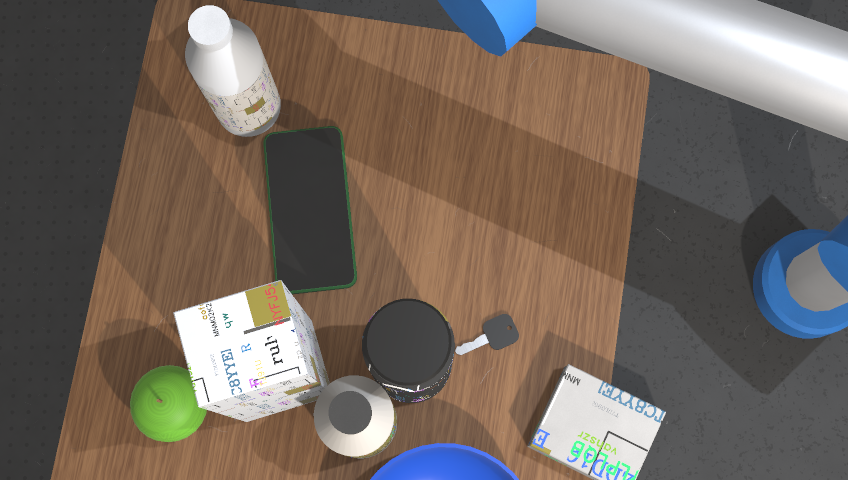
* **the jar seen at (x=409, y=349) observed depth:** 80 centimetres
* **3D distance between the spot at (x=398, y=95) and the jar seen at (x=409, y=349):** 28 centimetres
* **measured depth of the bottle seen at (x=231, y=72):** 86 centimetres
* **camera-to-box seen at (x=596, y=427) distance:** 91 centimetres
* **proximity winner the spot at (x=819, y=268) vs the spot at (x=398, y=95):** the spot at (x=819, y=268)
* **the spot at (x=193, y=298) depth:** 97 centimetres
